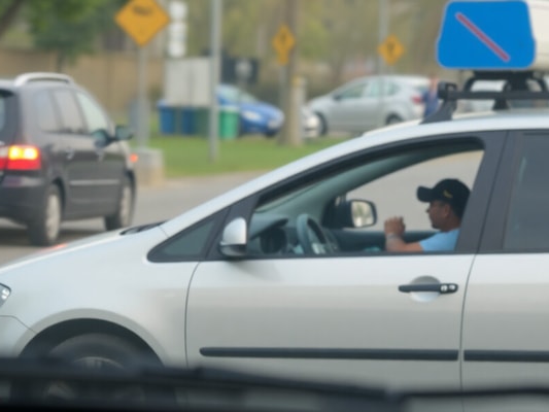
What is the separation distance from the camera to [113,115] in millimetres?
67244

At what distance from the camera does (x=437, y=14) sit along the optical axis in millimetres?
67197

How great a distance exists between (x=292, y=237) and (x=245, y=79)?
163 ft

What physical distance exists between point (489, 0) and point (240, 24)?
73.4 metres

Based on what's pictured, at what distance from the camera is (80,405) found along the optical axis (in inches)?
106

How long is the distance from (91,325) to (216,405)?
3.36 m

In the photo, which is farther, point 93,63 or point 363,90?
point 93,63

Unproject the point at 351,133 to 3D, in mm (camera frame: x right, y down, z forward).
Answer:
(2218, -2085, 47733)

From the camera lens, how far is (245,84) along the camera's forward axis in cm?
7576

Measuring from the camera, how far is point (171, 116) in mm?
50121

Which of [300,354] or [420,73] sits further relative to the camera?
[420,73]

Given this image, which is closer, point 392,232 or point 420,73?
point 392,232

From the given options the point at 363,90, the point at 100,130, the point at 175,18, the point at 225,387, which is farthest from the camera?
the point at 175,18

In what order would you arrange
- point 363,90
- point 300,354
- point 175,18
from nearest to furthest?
1. point 300,354
2. point 363,90
3. point 175,18

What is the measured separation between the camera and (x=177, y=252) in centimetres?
604

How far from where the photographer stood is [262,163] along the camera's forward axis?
34.1 m

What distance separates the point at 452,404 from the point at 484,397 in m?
0.14

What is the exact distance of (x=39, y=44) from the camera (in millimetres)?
64328

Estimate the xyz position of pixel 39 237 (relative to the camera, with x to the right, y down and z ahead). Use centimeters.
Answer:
(-216, 29, 1529)

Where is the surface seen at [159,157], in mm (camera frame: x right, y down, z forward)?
(-1839, -780, 26532)

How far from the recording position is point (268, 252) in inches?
246

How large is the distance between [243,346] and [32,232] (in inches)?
380

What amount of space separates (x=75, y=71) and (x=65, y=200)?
175 ft
